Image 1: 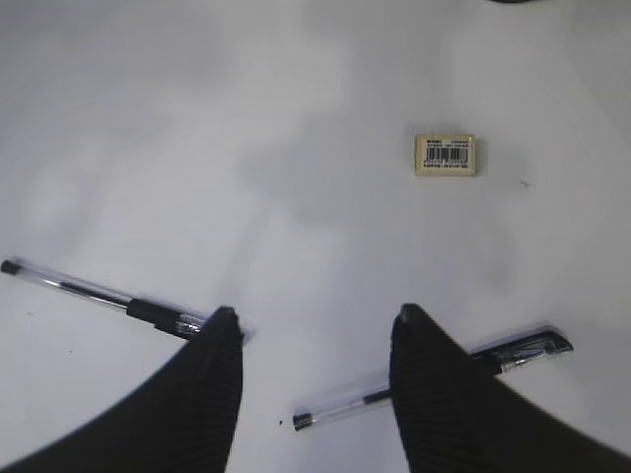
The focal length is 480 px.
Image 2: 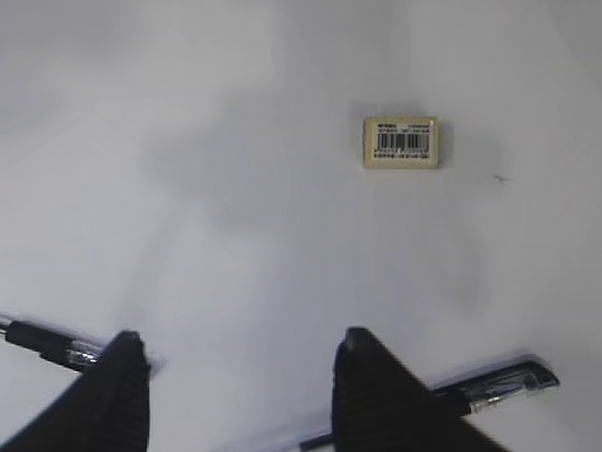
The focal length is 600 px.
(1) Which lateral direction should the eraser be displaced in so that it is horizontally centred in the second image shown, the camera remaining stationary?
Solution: left
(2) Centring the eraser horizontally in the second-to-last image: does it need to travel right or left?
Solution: left
